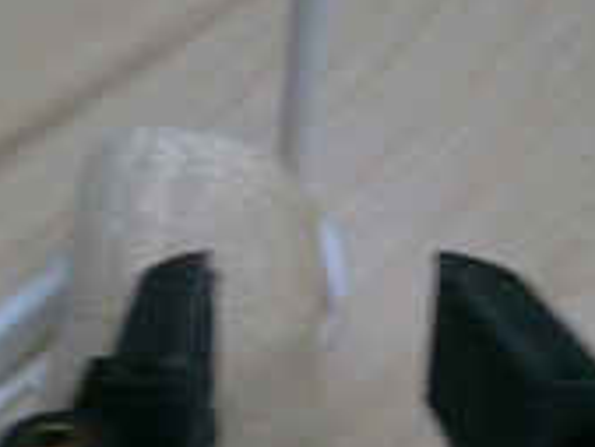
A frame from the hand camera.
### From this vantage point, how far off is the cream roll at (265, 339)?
14.6 centimetres

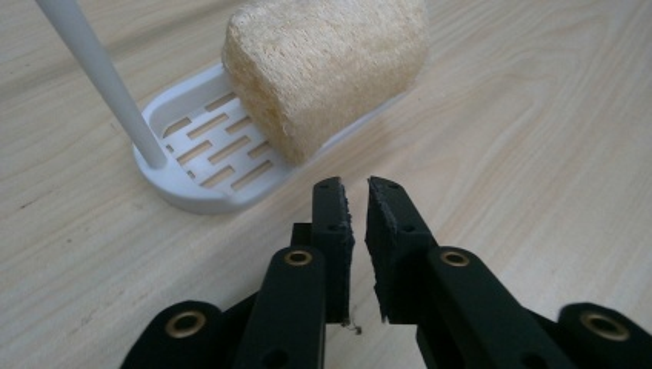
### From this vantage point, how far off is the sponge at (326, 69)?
11.9 centimetres

